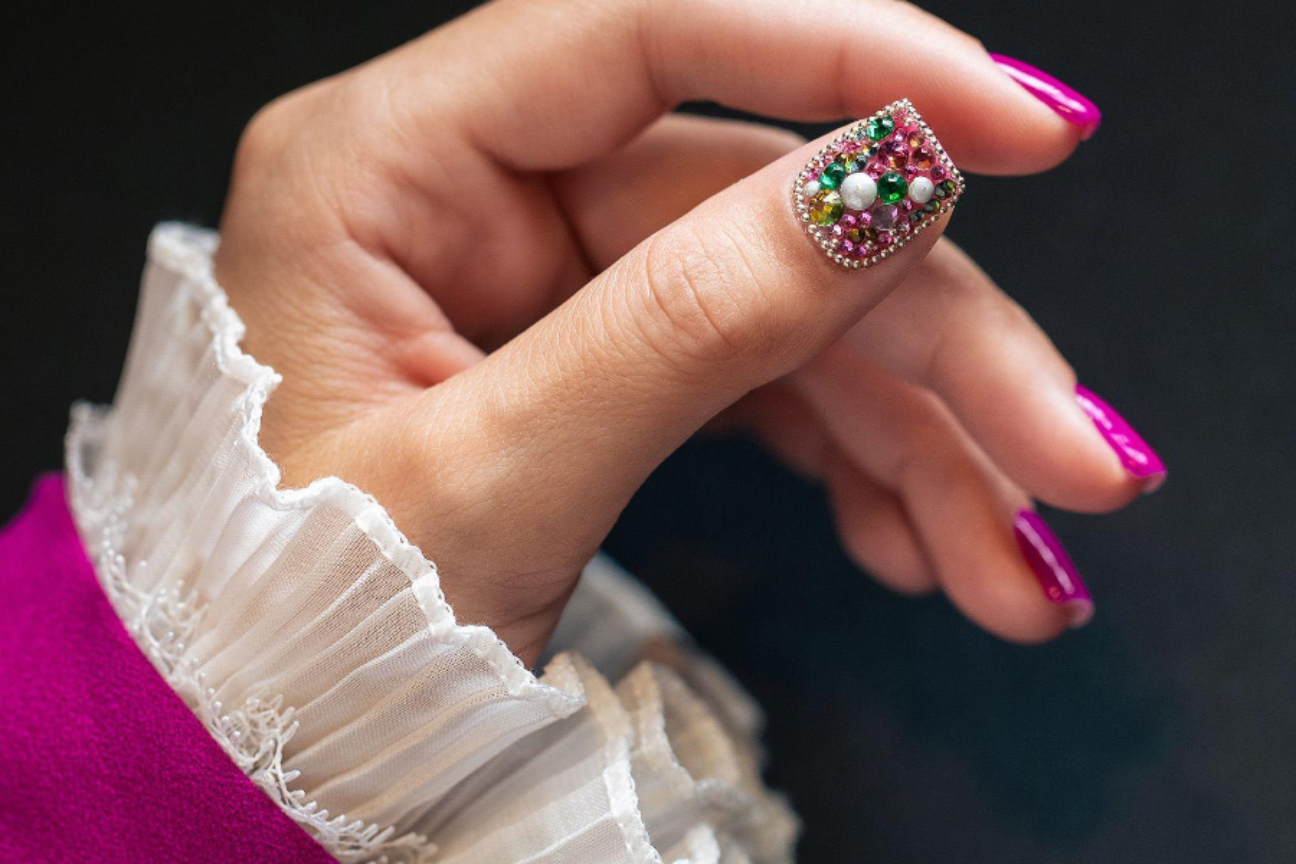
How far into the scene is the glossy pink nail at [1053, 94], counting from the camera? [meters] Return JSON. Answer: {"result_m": 0.161}
